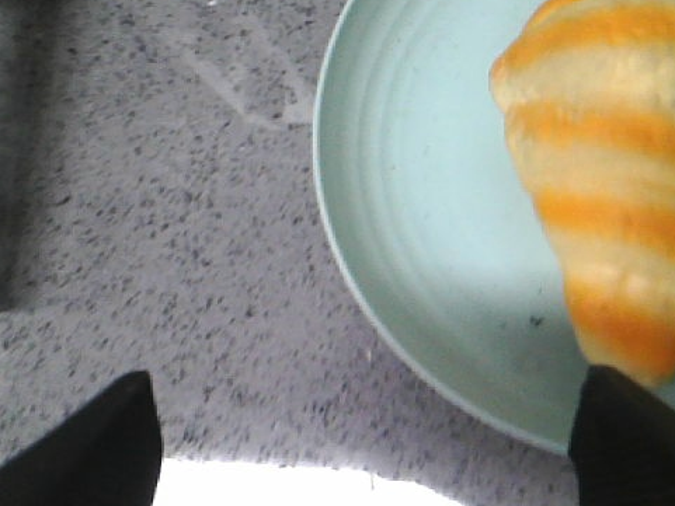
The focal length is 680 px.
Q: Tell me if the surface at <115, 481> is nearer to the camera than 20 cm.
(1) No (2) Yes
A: 2
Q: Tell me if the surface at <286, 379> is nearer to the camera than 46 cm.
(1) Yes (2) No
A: 1
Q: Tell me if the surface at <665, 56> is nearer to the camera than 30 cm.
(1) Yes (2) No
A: 1
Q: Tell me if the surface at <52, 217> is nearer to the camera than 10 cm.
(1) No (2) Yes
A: 1
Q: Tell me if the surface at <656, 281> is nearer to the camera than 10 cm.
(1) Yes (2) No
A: 2
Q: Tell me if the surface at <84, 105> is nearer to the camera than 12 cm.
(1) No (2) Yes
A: 1
